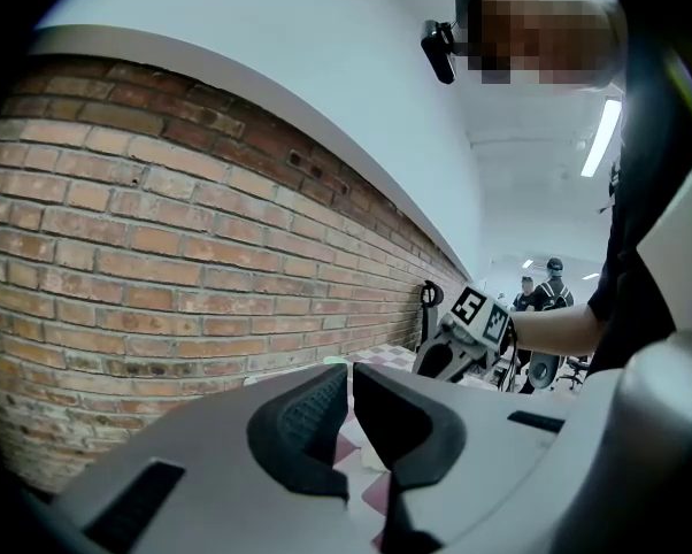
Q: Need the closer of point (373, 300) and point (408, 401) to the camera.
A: Point (408, 401).
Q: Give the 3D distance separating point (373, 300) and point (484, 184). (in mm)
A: 3170 millimetres.
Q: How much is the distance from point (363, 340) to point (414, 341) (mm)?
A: 736 millimetres.
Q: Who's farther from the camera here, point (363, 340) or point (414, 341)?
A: Point (414, 341).
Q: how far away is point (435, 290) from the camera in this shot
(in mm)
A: 995 millimetres.
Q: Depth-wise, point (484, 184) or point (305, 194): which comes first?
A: Point (305, 194).
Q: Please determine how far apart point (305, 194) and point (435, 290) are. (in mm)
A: 907 millimetres.
